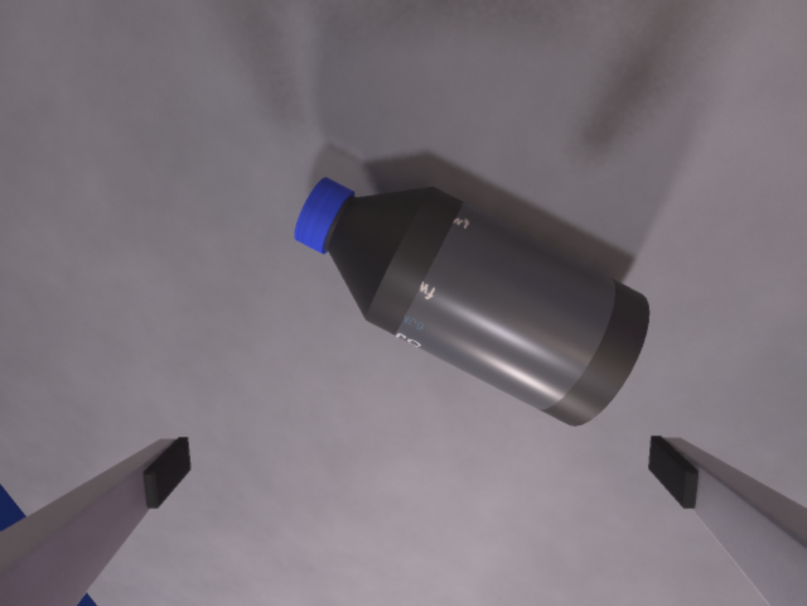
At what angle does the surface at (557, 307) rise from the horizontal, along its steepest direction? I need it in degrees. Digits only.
44
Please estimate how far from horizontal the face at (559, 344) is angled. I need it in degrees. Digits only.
23
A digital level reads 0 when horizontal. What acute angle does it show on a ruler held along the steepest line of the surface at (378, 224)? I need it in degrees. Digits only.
53
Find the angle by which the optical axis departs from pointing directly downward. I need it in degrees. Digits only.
32
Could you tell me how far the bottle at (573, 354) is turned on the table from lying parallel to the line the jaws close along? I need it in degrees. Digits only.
25
